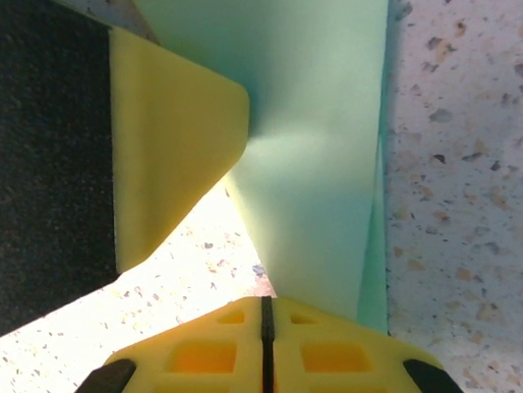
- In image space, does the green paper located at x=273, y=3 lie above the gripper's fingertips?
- yes
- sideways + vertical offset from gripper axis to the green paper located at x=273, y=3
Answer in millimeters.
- right: 1 mm and up: 67 mm
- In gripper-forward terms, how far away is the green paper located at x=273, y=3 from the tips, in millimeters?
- 20 mm
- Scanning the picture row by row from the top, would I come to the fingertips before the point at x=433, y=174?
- no
